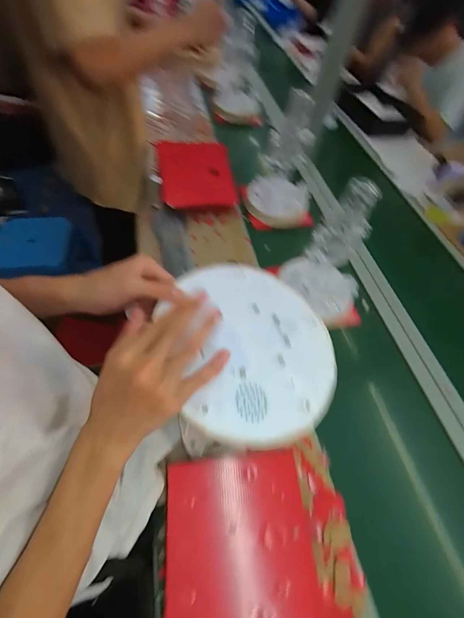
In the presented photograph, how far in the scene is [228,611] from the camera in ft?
1.260

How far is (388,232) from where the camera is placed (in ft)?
3.423

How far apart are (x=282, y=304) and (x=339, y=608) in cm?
50.4

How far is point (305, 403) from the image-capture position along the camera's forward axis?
29.3cm

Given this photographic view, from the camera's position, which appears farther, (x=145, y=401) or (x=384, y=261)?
(x=384, y=261)

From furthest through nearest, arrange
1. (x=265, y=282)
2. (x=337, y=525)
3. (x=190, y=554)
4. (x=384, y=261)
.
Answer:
(x=384, y=261) → (x=337, y=525) → (x=190, y=554) → (x=265, y=282)

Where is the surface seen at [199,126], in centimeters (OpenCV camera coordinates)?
(-13.3, -75.2, 113.3)

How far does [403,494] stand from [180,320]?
0.874m

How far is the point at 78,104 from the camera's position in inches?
25.63

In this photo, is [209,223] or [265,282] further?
[209,223]

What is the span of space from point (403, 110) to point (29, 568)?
1.889m

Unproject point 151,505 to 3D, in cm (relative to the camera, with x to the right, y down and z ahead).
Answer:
(-12.0, 29.6, 41.4)

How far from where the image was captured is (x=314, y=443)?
560 mm

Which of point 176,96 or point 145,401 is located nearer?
point 145,401

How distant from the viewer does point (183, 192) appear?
101.3 cm

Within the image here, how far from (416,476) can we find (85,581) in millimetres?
814

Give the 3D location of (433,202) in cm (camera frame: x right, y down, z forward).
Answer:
(71.8, -37.9, 98.3)

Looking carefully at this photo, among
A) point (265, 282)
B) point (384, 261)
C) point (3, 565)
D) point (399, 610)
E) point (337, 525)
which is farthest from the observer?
point (384, 261)

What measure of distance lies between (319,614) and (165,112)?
1678 millimetres

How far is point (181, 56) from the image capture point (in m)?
0.763

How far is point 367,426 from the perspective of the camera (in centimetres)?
85.7

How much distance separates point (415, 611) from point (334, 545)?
1.214ft

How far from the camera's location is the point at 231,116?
129.9 centimetres
